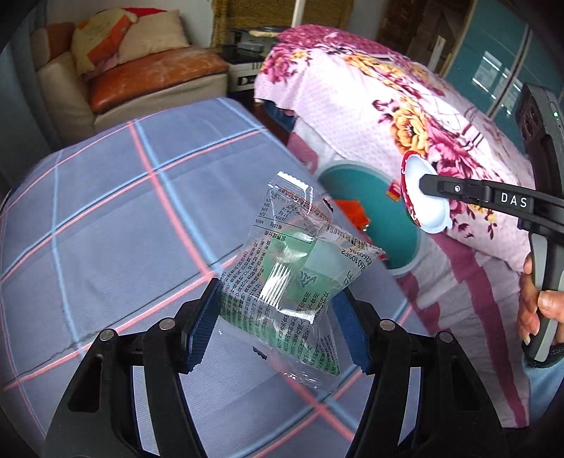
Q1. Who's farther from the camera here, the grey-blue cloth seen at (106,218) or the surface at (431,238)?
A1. The surface at (431,238).

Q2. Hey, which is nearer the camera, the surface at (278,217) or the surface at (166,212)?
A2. The surface at (278,217).

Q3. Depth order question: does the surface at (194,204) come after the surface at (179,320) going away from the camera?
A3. Yes.

